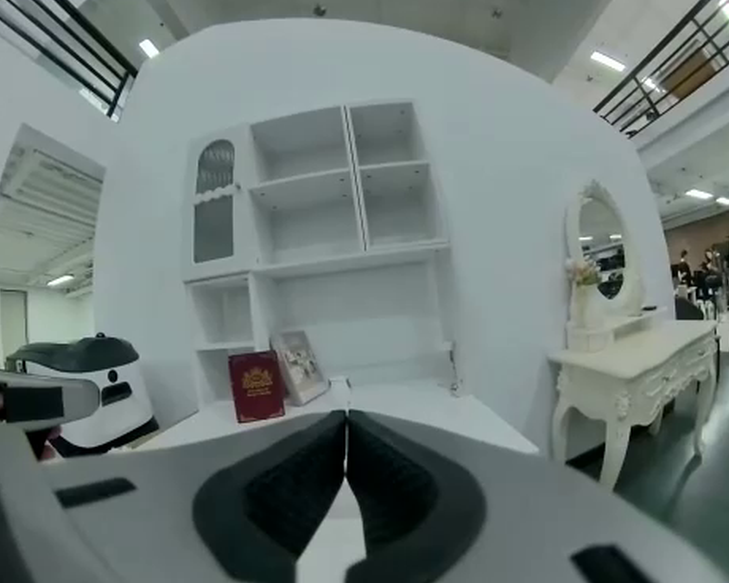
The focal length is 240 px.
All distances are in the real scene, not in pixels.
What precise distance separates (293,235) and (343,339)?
51.9cm

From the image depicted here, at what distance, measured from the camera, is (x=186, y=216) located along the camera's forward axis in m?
0.792

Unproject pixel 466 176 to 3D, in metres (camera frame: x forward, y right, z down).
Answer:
(1.052, 0.498, -0.551)

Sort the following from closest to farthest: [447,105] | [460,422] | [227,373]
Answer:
[460,422] → [227,373] → [447,105]

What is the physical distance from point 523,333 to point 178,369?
1.733 metres

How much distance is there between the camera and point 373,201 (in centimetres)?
105.2

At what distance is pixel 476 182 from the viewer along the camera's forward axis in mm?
1051

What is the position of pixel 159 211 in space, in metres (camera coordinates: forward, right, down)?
(1.041, -1.148, -0.457)

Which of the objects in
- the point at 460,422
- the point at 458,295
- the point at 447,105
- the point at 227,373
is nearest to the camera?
the point at 460,422

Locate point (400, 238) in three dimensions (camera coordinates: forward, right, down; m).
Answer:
(1.044, 0.159, -0.235)

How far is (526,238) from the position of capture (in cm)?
104.4

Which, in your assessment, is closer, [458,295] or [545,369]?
[458,295]

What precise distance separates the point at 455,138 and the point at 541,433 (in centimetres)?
156.8

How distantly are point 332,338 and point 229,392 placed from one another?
1.760 feet

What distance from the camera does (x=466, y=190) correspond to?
1.048m

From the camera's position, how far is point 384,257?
85.0 cm

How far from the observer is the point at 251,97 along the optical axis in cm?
106.5

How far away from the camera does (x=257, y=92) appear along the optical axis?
1.067 meters

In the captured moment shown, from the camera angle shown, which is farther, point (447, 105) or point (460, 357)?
point (447, 105)

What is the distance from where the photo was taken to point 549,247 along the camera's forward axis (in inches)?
41.14

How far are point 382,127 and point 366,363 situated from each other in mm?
1064

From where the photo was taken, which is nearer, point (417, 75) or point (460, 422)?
point (460, 422)

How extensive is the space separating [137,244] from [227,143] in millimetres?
860
